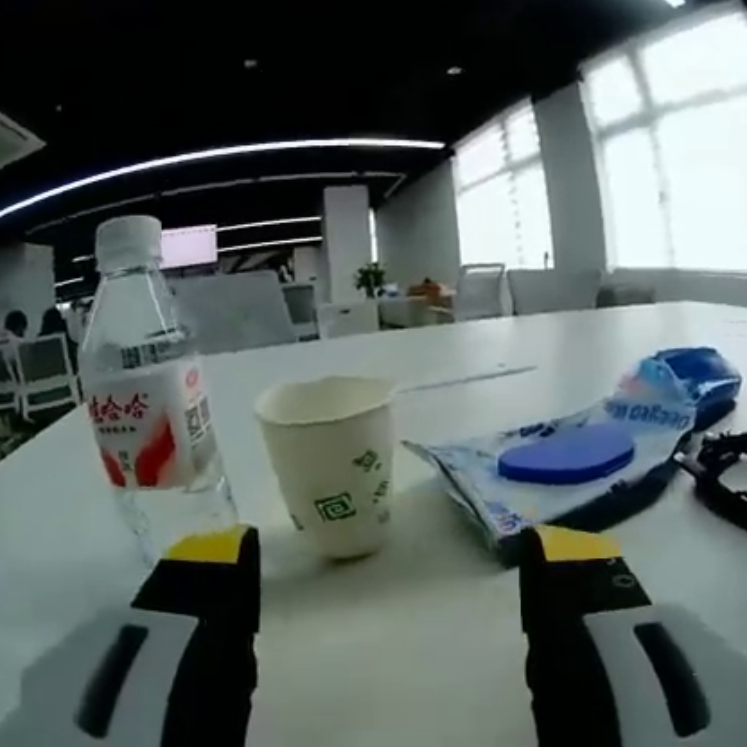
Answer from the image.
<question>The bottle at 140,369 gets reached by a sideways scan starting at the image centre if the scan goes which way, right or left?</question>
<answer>left</answer>
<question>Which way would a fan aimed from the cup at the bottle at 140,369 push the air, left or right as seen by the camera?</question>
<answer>left</answer>
